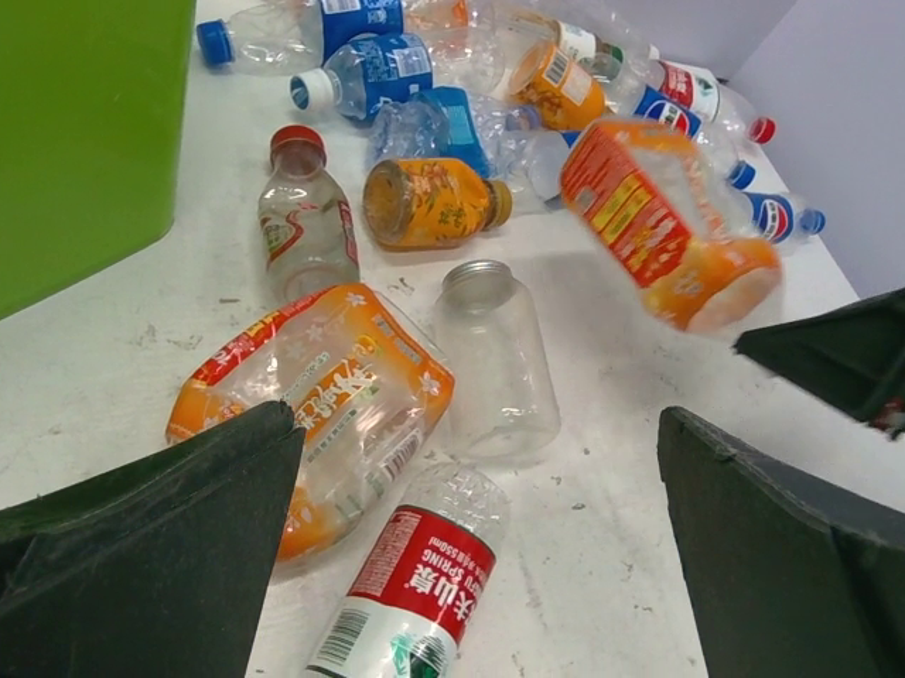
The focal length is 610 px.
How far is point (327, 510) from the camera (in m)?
0.316
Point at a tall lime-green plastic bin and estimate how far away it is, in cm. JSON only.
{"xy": [43, 81], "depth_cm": 25.0}
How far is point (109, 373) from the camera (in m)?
0.350
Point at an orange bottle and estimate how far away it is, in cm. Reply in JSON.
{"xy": [430, 201], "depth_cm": 44.7}
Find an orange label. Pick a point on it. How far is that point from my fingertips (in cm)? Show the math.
Where the fingertips would meet: pixel (474, 416), depth ≈ 14.9 cm
Orange label: pixel (555, 85), depth ≈ 58.9 cm
Forward = object depth − fingertip depth = 58.9 − 14.9 = 44.0 cm
Right of the fingertips ≈ 6.2 cm
Down from the fingertips ≈ -26.9 cm
Total distance = √(forward² + right² + down²) = √(44.0² + 6.2² + (-26.9)²) = 51.9 cm
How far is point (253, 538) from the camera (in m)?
0.122
